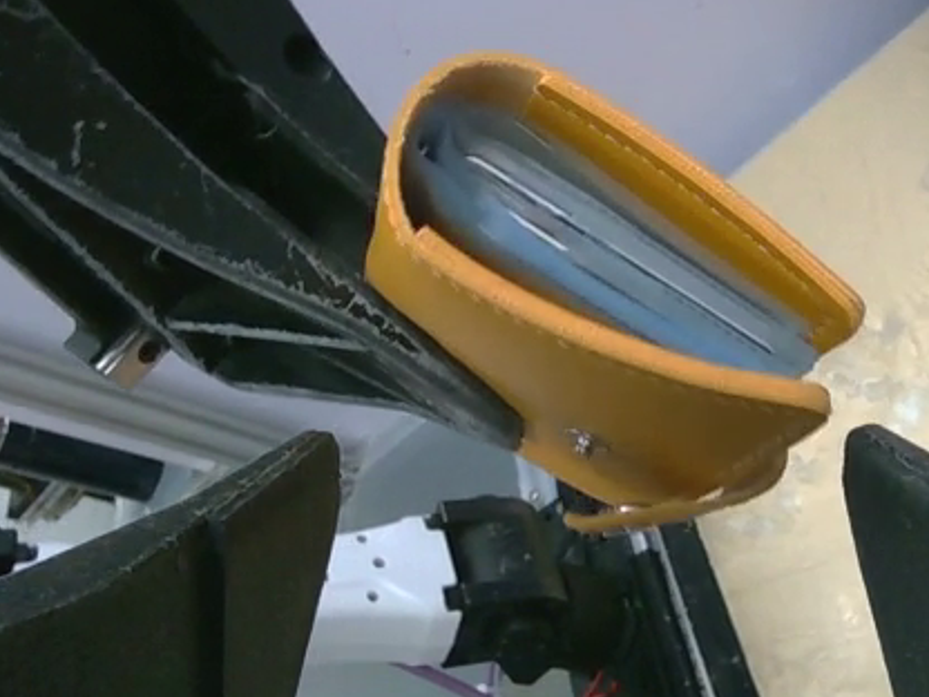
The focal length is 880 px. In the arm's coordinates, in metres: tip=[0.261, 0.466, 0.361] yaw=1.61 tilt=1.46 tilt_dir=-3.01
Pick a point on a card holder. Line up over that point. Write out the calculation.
Card holder: pixel (666, 434)
Going straight down, the gripper lands at: (588, 440)
Gap right in the picture ~ 0.020 m
Gap up in the picture ~ -0.006 m
Picture right, in the arm's axes = (cos(yaw), sin(yaw)) = (cos(1.61), sin(1.61)) = (-0.039, 0.999)
Picture up, in the arm's axes = (-sin(yaw), cos(yaw)) = (-0.999, -0.039)
Move = gap right * picture right + gap up * picture up = 0.020 * (-0.039, 0.999) + (-0.006) * (-0.999, -0.039) = (0.005, 0.020) m
New position = tip + move = (0.261, 0.466) + (0.005, 0.020) = (0.266, 0.486) m
Length of the move = sqrt(0.005**2 + 0.020**2) = 0.021 m
Lined up before the move (within 0.02 m)? 0.021 >= 0.02, so no
